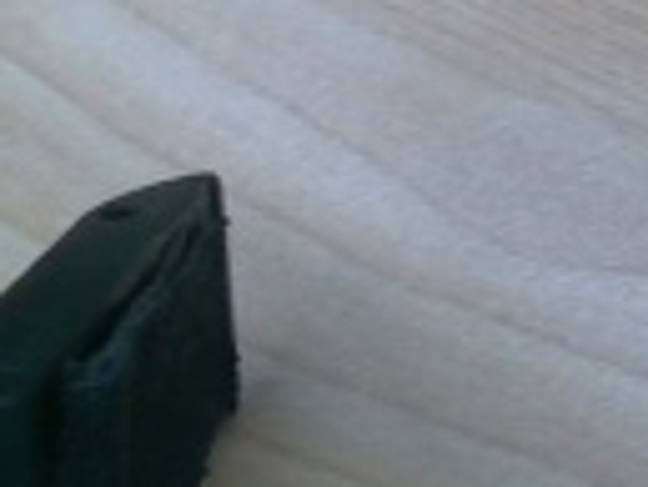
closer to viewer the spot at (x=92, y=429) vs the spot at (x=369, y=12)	The spot at (x=92, y=429).
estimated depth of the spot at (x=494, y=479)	10.2 centimetres.
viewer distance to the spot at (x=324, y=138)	12.0 centimetres.
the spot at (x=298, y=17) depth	12.7 centimetres.
